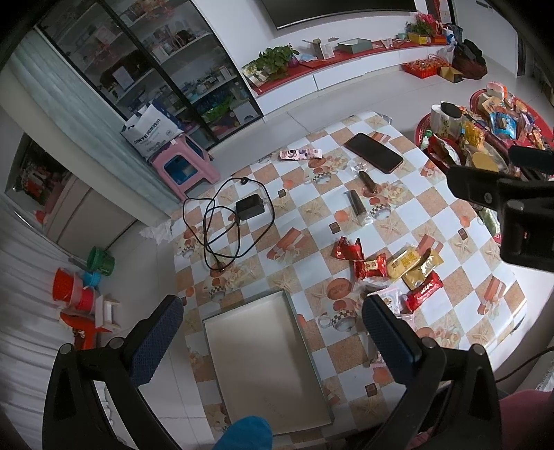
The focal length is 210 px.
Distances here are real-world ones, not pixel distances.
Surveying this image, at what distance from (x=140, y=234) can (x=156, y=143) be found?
2.892 ft

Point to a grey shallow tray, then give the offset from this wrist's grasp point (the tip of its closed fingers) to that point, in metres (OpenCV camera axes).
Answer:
(267,360), offset (-0.009, 0.205, 0.231)

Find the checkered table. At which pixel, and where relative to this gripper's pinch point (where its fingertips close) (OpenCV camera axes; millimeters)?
[433, 215], offset (342, -79, 225)

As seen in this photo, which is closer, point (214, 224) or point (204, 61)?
point (214, 224)

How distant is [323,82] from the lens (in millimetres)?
1448

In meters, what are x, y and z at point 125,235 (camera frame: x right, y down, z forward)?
(-1.430, -0.004, 1.728)

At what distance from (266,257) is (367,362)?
0.30 metres

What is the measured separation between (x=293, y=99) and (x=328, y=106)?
0.30 m

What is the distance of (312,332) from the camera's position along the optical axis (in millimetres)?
359

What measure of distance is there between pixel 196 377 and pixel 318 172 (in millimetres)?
579

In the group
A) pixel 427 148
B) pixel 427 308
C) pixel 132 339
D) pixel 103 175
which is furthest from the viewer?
pixel 103 175

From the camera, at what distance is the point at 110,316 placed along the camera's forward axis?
1.30 meters

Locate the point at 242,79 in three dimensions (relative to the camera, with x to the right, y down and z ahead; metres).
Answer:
(-0.228, -1.203, 1.300)

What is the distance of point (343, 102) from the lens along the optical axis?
141.3 cm

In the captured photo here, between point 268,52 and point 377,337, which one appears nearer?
point 377,337

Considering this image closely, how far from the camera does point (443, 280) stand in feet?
0.98

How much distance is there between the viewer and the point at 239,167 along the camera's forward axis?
148.0 cm

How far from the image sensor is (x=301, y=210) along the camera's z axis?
0.48 m

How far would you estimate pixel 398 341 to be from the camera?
6.6cm
